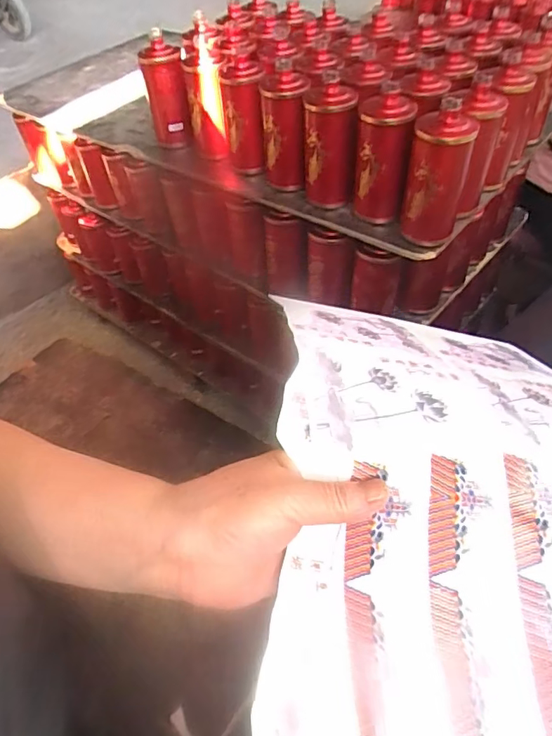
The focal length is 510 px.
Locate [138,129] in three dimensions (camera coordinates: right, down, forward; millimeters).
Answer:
(-335, -577, 1240)

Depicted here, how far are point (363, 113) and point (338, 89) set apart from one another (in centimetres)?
6.9

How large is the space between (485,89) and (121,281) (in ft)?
3.90

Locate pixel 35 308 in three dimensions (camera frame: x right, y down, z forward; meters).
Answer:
(-0.985, -0.242, 2.071)

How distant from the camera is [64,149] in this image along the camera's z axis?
139.9 cm

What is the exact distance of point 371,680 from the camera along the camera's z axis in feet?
0.85

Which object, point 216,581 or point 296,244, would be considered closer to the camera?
point 216,581

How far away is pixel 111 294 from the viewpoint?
177.2cm

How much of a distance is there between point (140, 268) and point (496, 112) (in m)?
1.06

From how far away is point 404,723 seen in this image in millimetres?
250

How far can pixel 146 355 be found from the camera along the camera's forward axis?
1889mm

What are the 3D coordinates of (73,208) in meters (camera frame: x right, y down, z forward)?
(-0.620, -0.487, 1.555)

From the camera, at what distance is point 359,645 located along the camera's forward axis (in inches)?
10.41

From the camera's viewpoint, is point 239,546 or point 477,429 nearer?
point 239,546

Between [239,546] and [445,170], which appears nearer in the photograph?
[239,546]

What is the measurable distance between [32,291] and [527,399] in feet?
6.83

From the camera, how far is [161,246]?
1.40m

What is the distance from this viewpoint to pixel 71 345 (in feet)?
5.80

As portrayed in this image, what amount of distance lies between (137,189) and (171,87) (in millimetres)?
303

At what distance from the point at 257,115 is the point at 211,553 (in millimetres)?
907

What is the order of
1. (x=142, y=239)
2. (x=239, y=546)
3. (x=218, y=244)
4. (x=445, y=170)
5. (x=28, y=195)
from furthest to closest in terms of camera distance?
(x=28, y=195)
(x=142, y=239)
(x=218, y=244)
(x=445, y=170)
(x=239, y=546)

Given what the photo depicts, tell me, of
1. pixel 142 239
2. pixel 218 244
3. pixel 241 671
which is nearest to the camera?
pixel 241 671

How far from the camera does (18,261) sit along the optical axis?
1935mm
